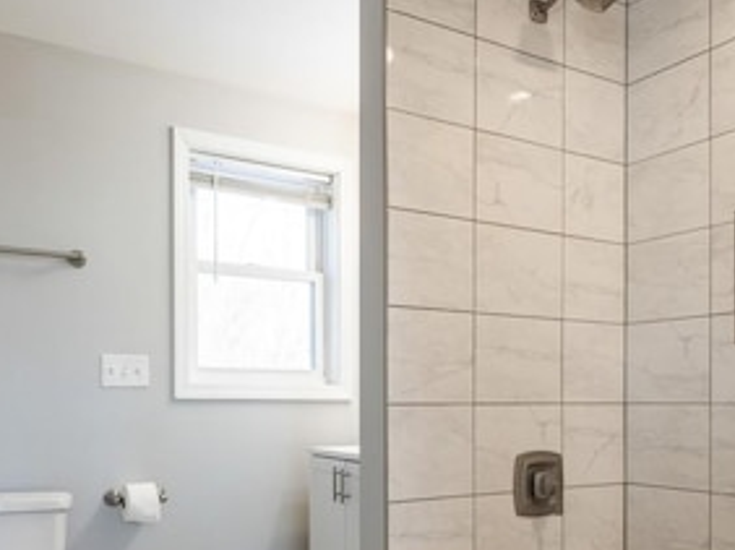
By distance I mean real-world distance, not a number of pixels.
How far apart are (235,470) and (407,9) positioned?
1.70 meters

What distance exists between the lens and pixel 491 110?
1.95m

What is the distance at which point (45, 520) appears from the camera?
217 centimetres

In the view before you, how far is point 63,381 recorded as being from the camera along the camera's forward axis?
8.10 feet

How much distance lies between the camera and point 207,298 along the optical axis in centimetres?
285

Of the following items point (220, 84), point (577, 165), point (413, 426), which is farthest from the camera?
point (220, 84)

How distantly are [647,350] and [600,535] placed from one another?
533 millimetres

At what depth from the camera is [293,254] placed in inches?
122

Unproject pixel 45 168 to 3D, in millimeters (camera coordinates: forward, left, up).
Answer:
(2572, 1064, 326)

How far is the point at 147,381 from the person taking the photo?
8.54ft

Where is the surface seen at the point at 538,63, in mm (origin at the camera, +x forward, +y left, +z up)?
(2057, -453, 531)

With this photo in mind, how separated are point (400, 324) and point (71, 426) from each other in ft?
4.47

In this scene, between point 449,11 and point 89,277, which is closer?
point 449,11

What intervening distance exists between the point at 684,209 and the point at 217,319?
170 centimetres

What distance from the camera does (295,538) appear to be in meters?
2.77

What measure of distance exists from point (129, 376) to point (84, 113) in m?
0.90

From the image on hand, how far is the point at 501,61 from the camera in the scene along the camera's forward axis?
6.54 ft

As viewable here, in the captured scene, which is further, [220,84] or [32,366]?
[220,84]

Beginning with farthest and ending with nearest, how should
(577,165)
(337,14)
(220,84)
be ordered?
(220,84), (337,14), (577,165)

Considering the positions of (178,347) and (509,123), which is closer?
(509,123)

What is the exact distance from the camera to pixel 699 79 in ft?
6.56

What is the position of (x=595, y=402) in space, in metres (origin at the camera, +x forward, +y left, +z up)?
(1.99, -0.64, -0.36)

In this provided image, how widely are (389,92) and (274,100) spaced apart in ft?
4.34
